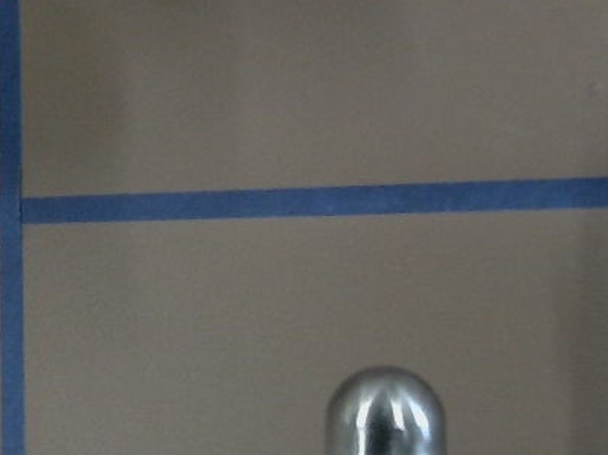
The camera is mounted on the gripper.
**I want to know how far the spot at <140, 253> is from the camera. Give it in inches. A rough figure will do. Number only.**
10

**I want to know how far the spot at <214, 215> is from the camera. Give it in inches. A rough figure will do. Number only.**
10

**I want to know how far the spot at <264, 318> is from the camera. Give it in inches. A rough figure will do. Number only.**
9

**I want to know how far the spot at <8, 390> is from the camera. Give it in inches. A rough figure will do. Number only.**
10

**I want to know how far the spot at <154, 113> is from the camera. Give it in inches. A rough figure will do. Number only.**
10

**I want to know how far the spot at <115, 157> is from the camera. Give it in inches. A rough figure will do. Number only.**
10

**Kindly provide the distance between the spot at <214, 215> and the spot at <8, 390>. Give it in inches. A rough figure will do. Number only.**
4

**At what distance from the camera does the spot at <244, 387> appear, in inches? A rough figure will do. Number only.**
9

